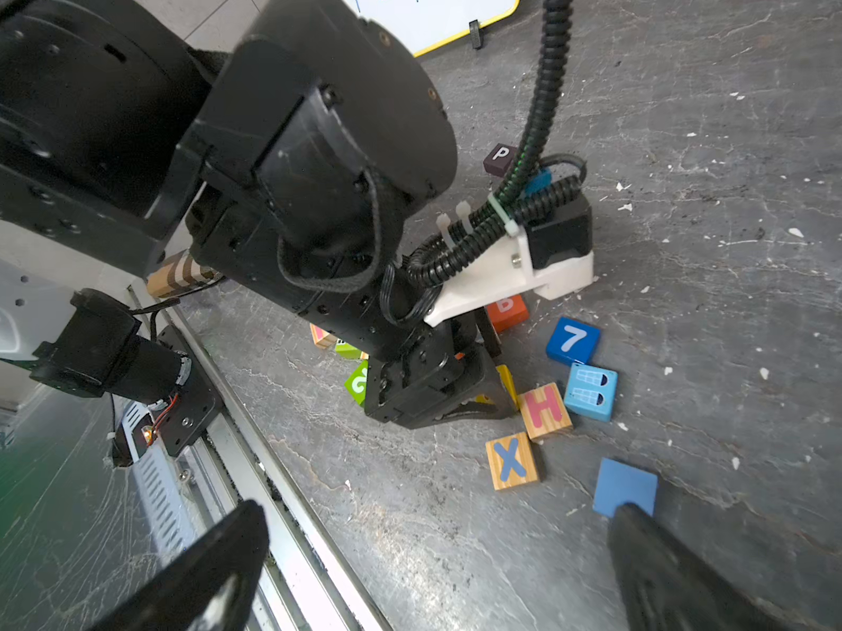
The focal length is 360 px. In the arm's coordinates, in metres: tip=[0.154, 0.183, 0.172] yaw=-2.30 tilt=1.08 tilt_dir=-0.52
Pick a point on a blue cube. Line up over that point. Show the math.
Blue cube: pixel (590, 391)
Going straight down, the gripper lands at: (540, 542)
Offset right in the image: about 0.046 m
Offset up in the image: about 0.079 m
Image right, in the arm's axes = (cos(yaw), sin(yaw)) = (cos(-2.30), sin(-2.30)) = (-0.666, -0.746)
Image up, in the arm's axes = (-sin(yaw), cos(yaw)) = (0.746, -0.666)
Move = offset right * image right + offset up * image up = 0.046 * (-0.666, -0.746) + 0.079 * (0.746, -0.666) = (0.028, -0.087) m
Goal = tip + move = (0.154, 0.183) + (0.028, -0.087) = (0.182, 0.096) m
Length of the move = sqrt(0.028^2 + (-0.087)^2) = 0.091 m
Already lined up (within 0.02 m)? 0.091 >= 0.02, so no
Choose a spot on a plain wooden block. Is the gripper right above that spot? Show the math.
Plain wooden block: pixel (541, 402)
Going straight down, the gripper lands at: (540, 542)
Offset right in the image: about 0.014 m
Offset up in the image: about 0.078 m
Image right, in the arm's axes = (cos(yaw), sin(yaw)) = (cos(-2.30), sin(-2.30)) = (-0.666, -0.746)
Image up, in the arm's axes = (-sin(yaw), cos(yaw)) = (0.746, -0.666)
Move = offset right * image right + offset up * image up = 0.014 * (-0.666, -0.746) + 0.078 * (0.746, -0.666) = (0.049, -0.062) m
Goal = tip + move = (0.154, 0.183) + (0.049, -0.062) = (0.203, 0.121) m
Length of the move = sqrt(0.049^2 + (-0.062)^2) = 0.079 m
Lined up (within 0.02 m)? 0.079 >= 0.02, so no
